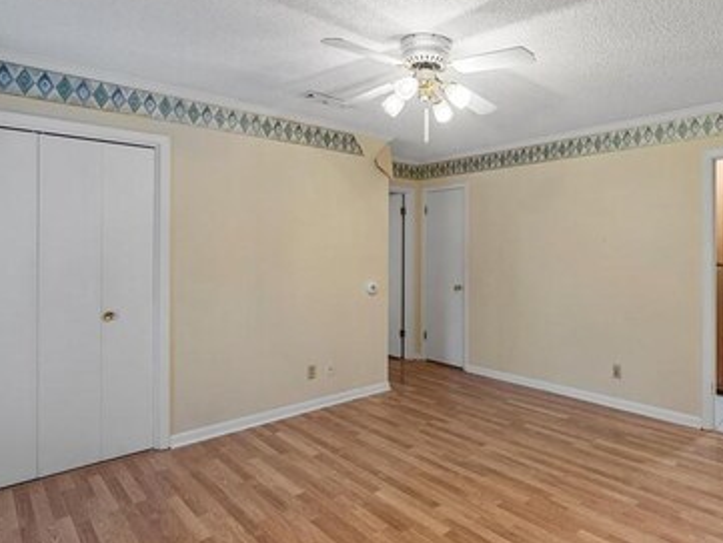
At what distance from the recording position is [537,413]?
3.86 metres

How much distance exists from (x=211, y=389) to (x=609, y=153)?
355 centimetres

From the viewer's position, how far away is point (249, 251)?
3.88 meters

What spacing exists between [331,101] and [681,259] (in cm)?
279

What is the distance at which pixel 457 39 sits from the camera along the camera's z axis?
2350mm

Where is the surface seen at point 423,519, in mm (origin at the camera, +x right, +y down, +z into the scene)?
(324, 1192, 2446)

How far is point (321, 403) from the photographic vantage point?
428 centimetres

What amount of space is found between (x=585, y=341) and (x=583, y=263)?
2.22 feet

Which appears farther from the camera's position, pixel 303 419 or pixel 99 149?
pixel 303 419

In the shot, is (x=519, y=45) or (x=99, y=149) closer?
(x=519, y=45)

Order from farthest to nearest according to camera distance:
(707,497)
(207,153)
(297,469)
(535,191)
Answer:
(535,191)
(207,153)
(297,469)
(707,497)

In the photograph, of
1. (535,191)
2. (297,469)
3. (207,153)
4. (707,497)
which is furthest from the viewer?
(535,191)

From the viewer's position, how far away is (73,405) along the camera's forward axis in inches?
131

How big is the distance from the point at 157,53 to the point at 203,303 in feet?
5.28

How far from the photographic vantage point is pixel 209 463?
10.9 feet

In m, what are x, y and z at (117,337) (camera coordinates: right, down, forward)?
(-1.45, 0.40, 3.44)

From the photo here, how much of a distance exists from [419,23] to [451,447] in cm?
255

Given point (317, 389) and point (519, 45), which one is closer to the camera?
point (519, 45)

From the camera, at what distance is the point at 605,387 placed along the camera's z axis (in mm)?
3948

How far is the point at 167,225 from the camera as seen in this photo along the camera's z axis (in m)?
3.53

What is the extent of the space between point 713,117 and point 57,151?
4219mm

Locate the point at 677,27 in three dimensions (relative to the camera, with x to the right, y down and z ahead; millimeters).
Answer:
(1464, -1132, 2054)

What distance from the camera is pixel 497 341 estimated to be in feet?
16.1
